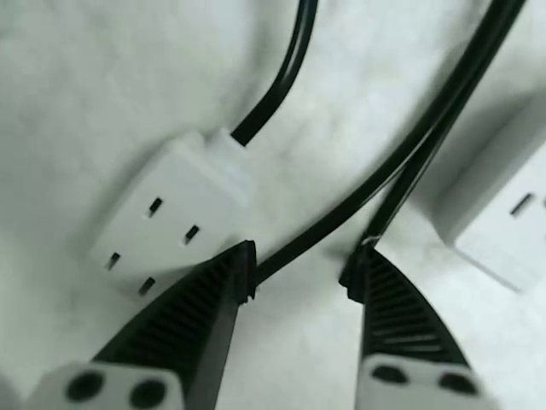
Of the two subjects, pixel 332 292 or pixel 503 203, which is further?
pixel 332 292

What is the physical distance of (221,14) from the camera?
9.1 centimetres

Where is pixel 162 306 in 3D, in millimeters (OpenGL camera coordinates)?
(-30, -25, -97)

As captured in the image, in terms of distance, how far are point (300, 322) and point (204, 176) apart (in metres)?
0.06

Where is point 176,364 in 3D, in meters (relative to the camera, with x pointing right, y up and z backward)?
(-0.022, -0.034, -0.083)

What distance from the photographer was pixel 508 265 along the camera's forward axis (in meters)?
0.10

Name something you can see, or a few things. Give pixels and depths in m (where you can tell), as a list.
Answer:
- black cord [409, 145]
- white outlet socket [163, 225]: 0.111 m

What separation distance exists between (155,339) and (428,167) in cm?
8.0

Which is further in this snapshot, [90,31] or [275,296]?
[275,296]

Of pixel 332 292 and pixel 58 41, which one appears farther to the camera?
pixel 332 292

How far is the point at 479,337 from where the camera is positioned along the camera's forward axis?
0.12m

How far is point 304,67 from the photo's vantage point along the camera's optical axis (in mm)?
94

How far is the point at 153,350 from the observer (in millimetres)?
86

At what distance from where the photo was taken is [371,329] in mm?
90

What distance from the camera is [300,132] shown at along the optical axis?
0.326 ft

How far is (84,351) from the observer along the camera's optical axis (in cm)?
13.0
